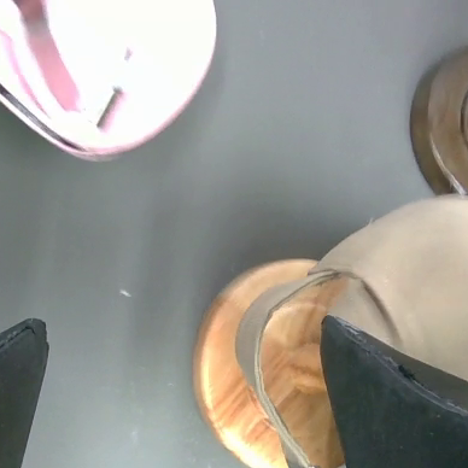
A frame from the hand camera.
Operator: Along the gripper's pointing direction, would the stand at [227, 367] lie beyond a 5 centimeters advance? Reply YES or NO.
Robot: YES.
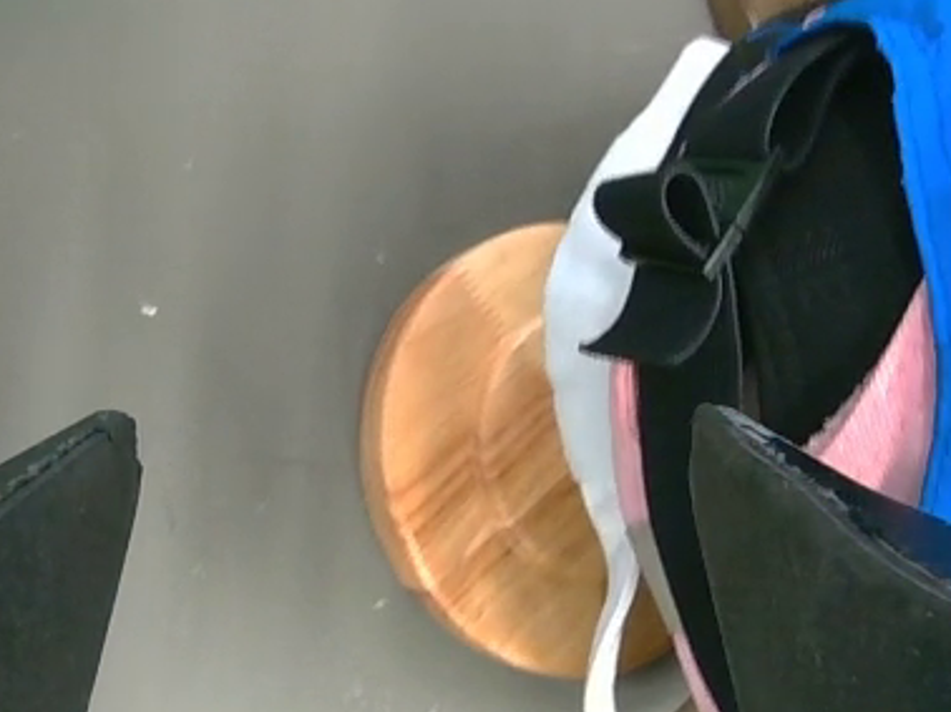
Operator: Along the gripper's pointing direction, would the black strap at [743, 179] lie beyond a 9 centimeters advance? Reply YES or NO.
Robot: NO.
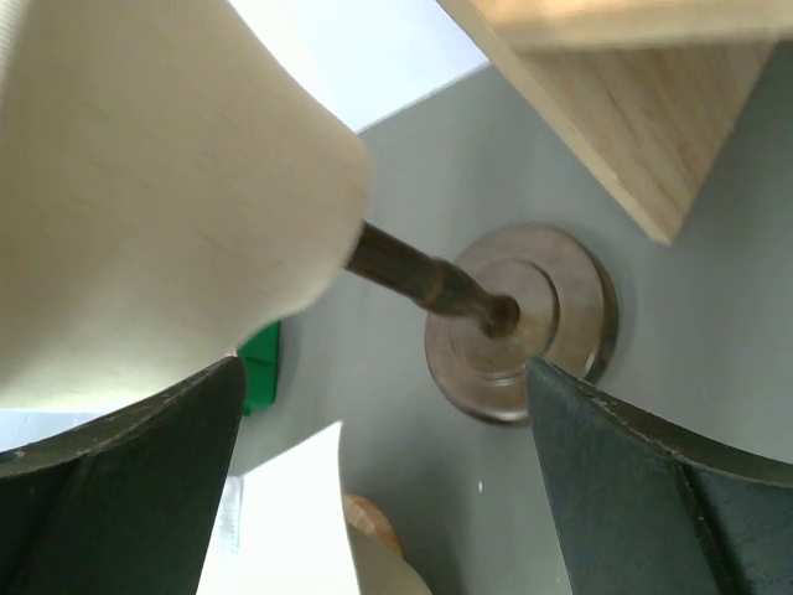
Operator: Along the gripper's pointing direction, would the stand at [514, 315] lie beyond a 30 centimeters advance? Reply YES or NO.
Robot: NO.
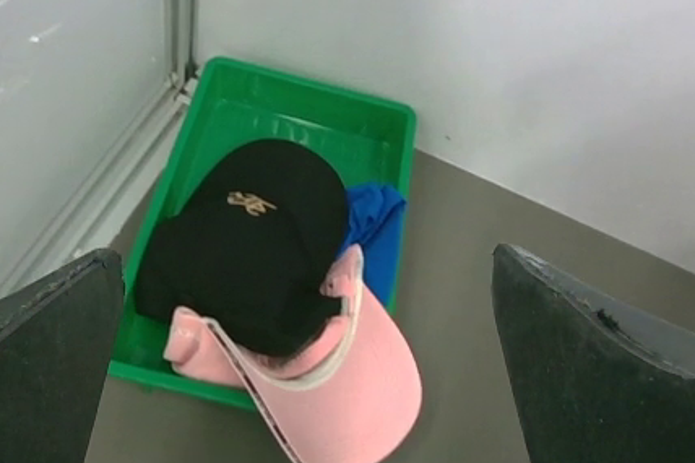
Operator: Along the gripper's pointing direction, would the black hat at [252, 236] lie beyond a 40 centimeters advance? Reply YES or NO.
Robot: NO.
